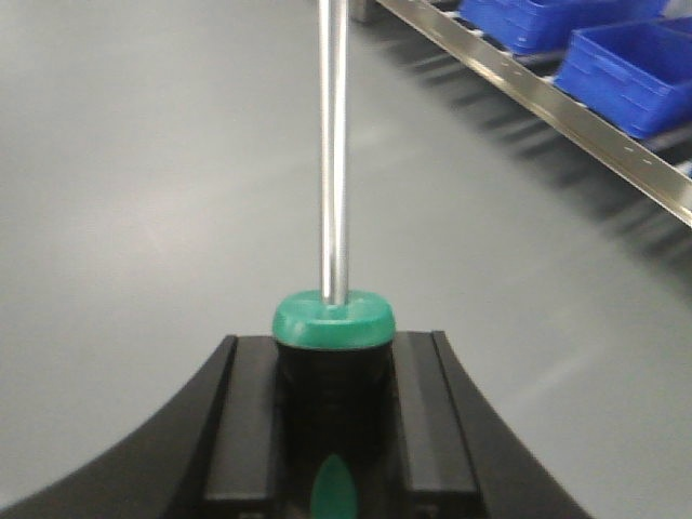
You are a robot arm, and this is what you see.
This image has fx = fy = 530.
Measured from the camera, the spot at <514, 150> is 1.95 m away.
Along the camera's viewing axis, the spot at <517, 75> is 1.64 m out.
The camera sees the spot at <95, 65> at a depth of 2.12 m.
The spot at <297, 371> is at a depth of 0.10 m.
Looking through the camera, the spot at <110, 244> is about 1.53 m away.
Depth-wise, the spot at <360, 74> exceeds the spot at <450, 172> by 0.32 m.
